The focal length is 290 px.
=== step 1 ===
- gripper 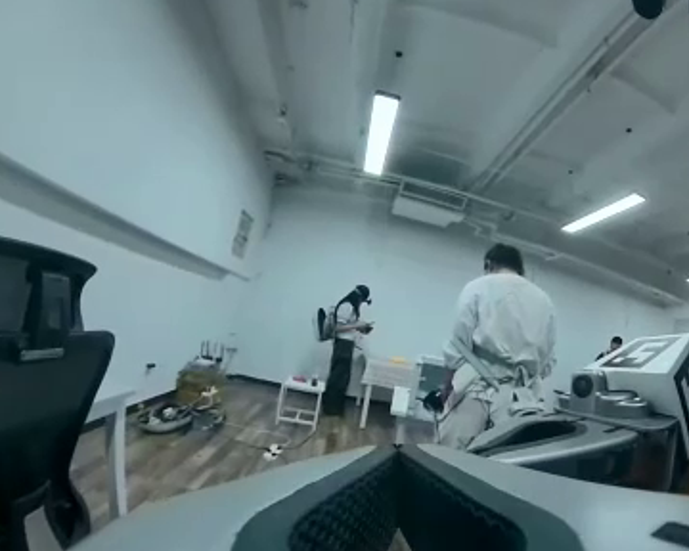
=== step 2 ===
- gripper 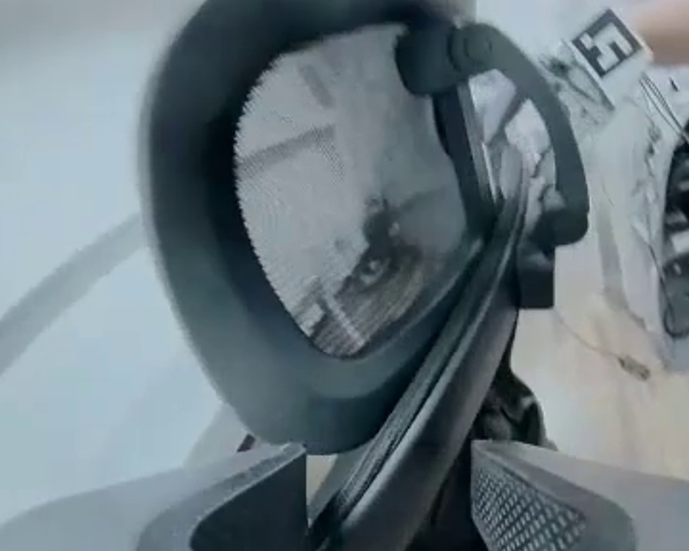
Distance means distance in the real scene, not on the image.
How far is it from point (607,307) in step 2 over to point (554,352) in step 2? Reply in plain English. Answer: Close to 0.38 m.
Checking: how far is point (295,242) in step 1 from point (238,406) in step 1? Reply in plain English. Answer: Roughly 2.40 m in a straight line.
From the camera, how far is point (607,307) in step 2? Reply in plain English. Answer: 1.04 m, roughly.
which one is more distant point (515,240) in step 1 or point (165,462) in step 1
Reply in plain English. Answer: Point (515,240) in step 1 is farther.
